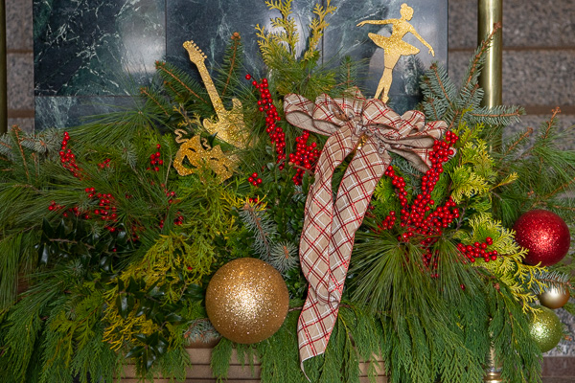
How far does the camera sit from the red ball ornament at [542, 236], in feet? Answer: The red ball ornament at [542, 236] sits about 4.2 ft away.
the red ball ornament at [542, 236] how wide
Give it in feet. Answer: My estimate is 0.3 ft.
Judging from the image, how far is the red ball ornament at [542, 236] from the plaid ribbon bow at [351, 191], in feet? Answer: About 1.2 ft, straight-line.
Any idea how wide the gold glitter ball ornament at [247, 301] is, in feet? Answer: I'd put it at 0.5 ft.
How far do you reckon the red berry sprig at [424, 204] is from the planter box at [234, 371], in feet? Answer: ~1.5 ft
